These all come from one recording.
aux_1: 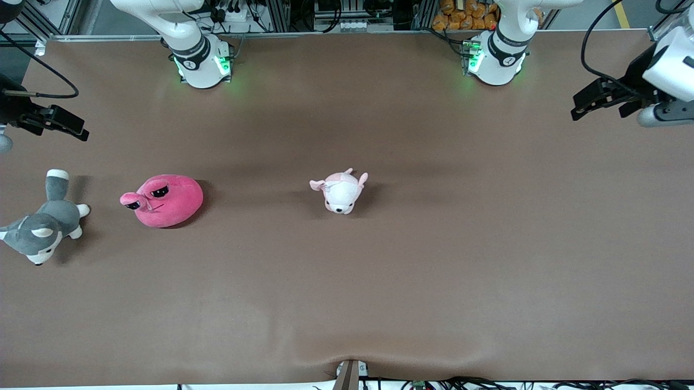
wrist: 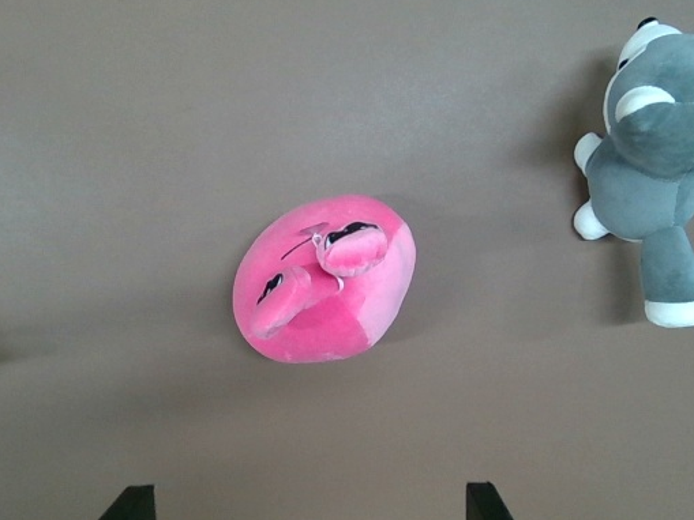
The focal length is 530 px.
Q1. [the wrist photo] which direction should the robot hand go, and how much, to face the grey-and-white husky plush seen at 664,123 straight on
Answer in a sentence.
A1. Slide 10.3 in right and 6.6 in up.

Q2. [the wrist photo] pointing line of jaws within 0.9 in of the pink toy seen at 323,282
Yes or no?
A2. No.

